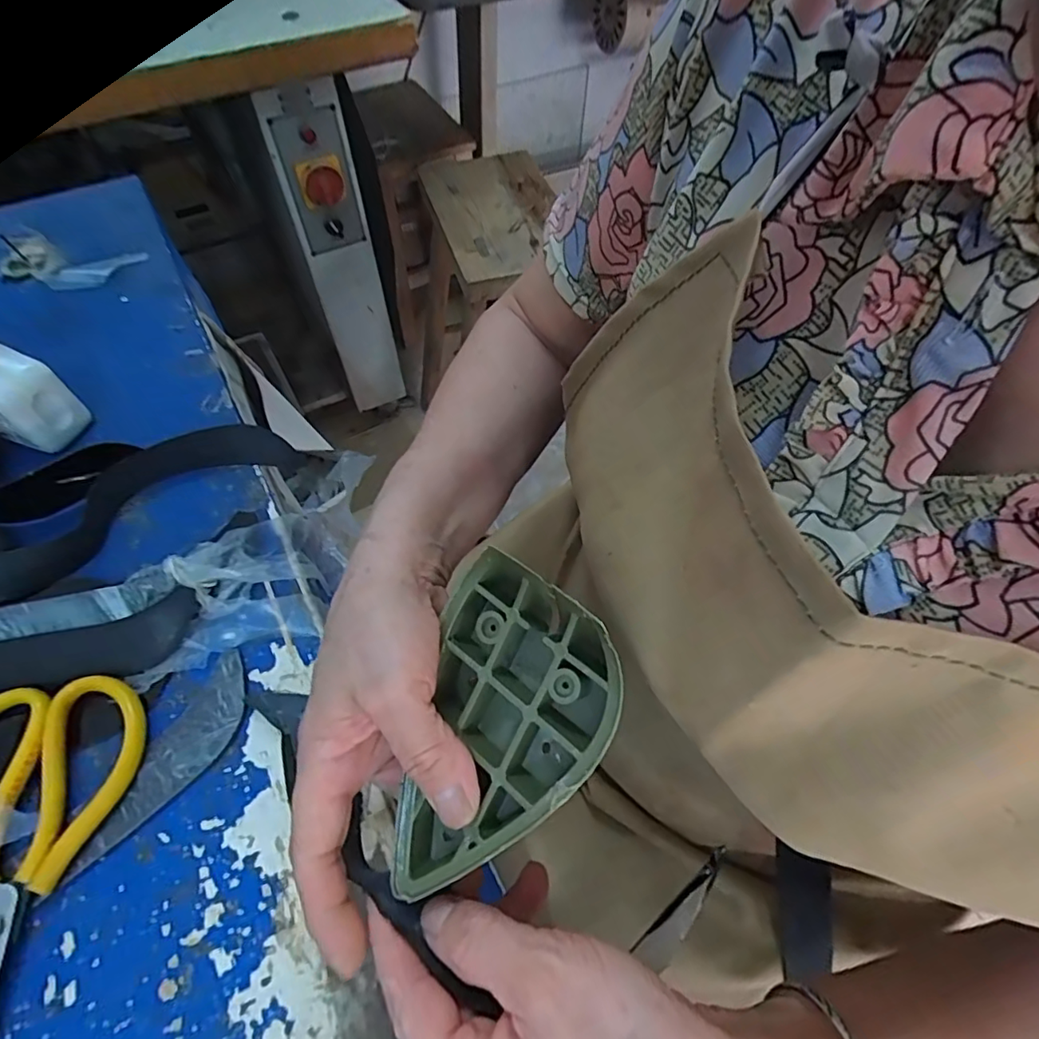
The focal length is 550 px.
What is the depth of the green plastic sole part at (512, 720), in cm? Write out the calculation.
Edge pixels: (499, 549), (411, 903)
Real size ≈ 14.8 cm
Apparent size = √((499 - 411)² + (903 - 549)²) = 365 px
Distance from the camera = focal length × real size / apparent size = 550 × 14.8 / 365 = 22.3 cm
